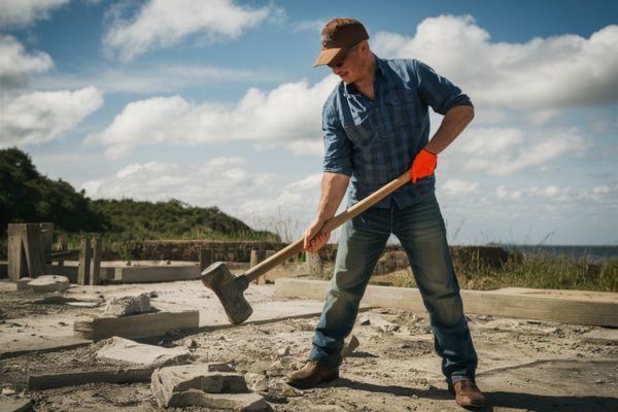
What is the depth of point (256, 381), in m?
3.648
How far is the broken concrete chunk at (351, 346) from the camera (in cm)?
458.2
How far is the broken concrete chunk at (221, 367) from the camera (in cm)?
350.2
